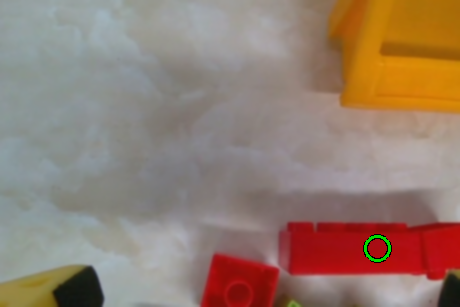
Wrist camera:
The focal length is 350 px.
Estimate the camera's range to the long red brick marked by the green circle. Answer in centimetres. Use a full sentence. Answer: From the viewpoint of this photo, the long red brick marked by the green circle is 16.2cm away.
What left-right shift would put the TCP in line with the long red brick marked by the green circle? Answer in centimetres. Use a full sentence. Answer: Centering the tool tip on the long red brick marked by the green circle calls for a sideways translation of 5.1cm right.
